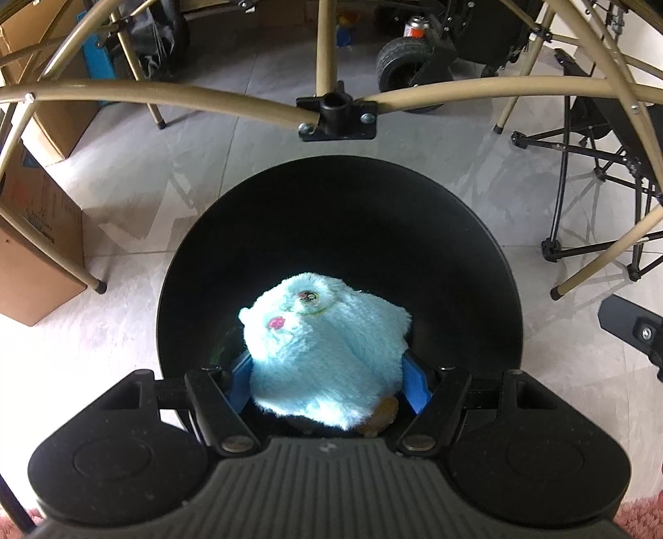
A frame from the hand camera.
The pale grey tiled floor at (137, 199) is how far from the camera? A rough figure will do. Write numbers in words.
Twenty-one inches.
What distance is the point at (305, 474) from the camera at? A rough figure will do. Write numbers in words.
Two inches.
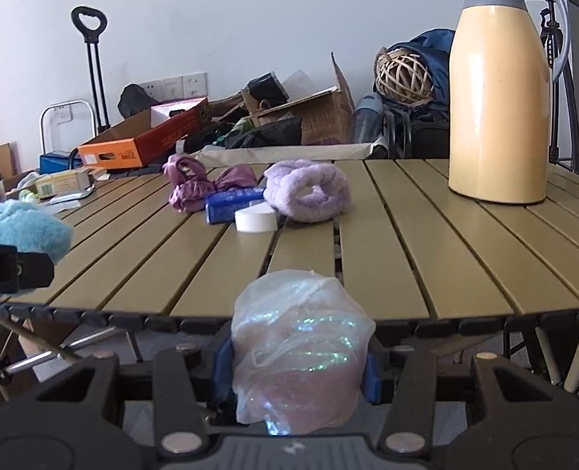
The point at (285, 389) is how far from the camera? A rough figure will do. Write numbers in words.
Four inches.
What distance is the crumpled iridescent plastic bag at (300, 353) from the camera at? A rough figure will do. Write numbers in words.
Four inches.
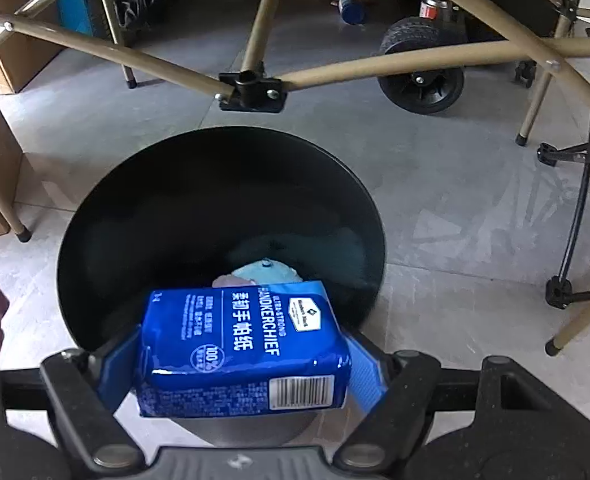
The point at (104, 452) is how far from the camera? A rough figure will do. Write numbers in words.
Two inches.
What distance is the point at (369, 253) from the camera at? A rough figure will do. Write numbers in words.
Eleven inches.
